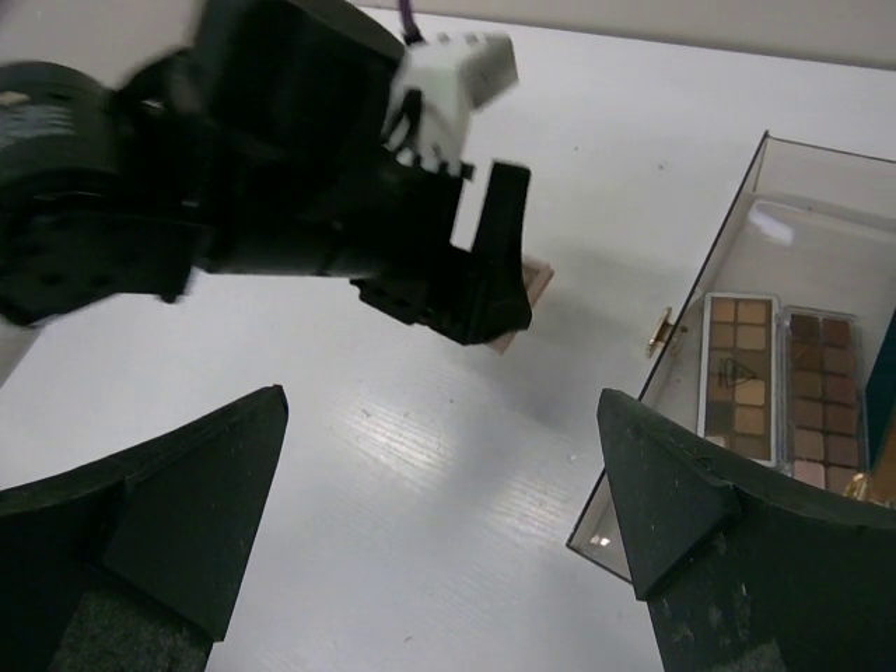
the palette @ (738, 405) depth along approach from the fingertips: 12.9cm.
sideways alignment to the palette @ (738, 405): 20.1cm right.
